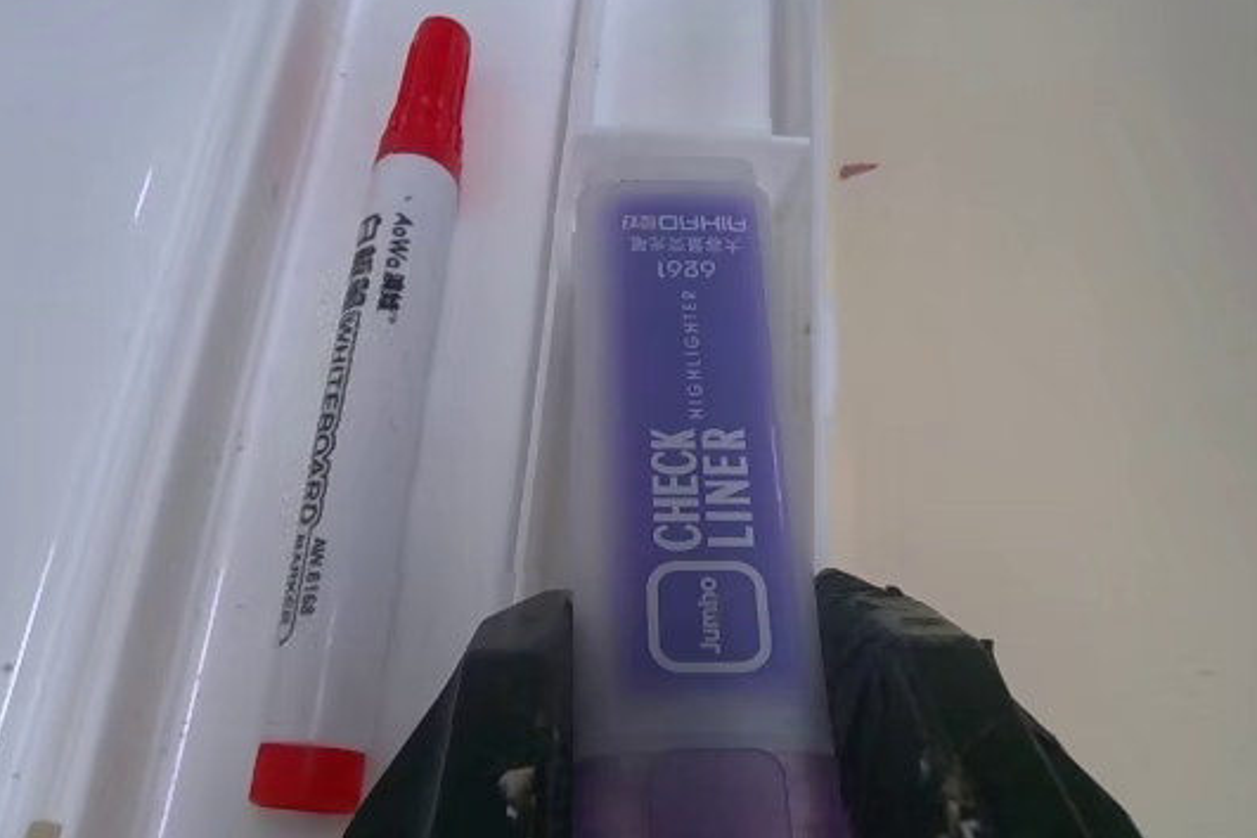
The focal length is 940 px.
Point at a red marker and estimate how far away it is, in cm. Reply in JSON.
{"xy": [353, 500], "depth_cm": 12.4}
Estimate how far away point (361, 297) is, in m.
0.133
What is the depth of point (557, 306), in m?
0.144
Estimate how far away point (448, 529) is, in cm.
13.3
